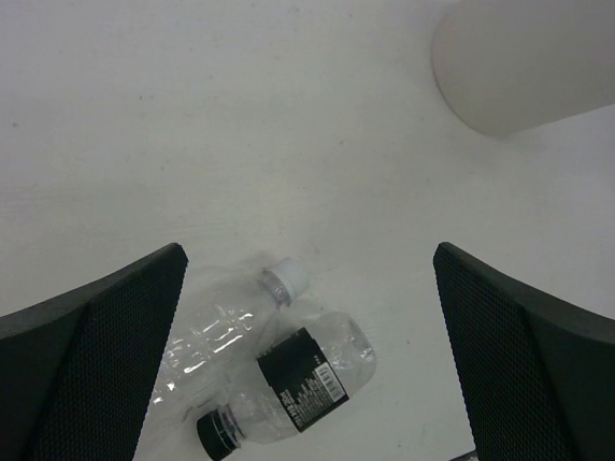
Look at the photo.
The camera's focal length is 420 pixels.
To line the gripper up with the black cap at (214, 436), it needs to move 6.9 centimeters to the left.
Depth-wise, along the approach, the bottle at (306, 375) lies in front of the fingers by 2.5 centimeters.
As far as I can tell, the black cap at (214, 436) is 28.5 centimeters from the camera.
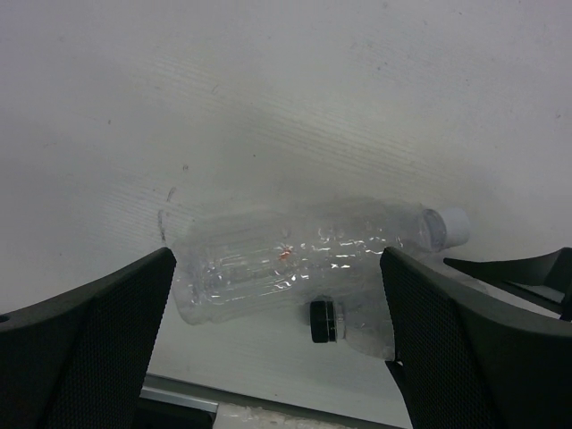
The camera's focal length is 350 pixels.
To line the gripper up with the bottle at (263, 259), it needs to move 1.4 centimeters to the left.
Depth-wise, along the approach, the bottle at (263, 259) lies in front of the fingers by 7.9 centimeters.
As far as I can tell, the black cap at (323, 313) is 26.6 centimeters from the camera.
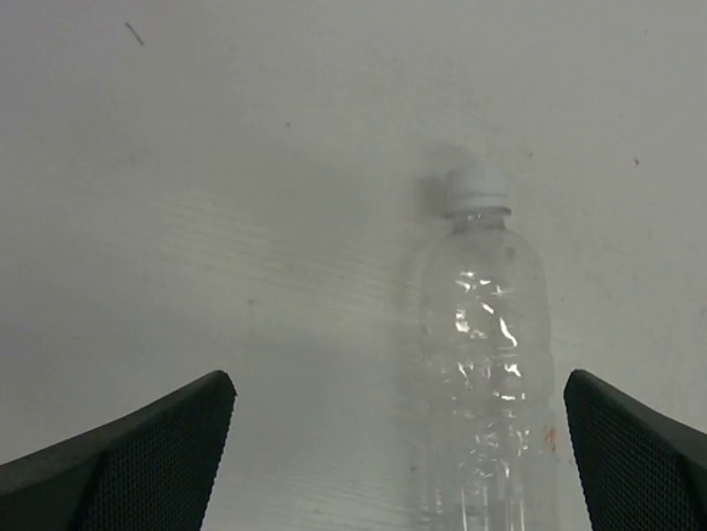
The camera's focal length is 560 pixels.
To line the gripper up with the white cap at (478, 187), it needs to move 4.0 centimeters to the right.
Depth-wise, along the approach, the white cap at (478, 187) lies in front of the fingers by 18.0 centimeters.
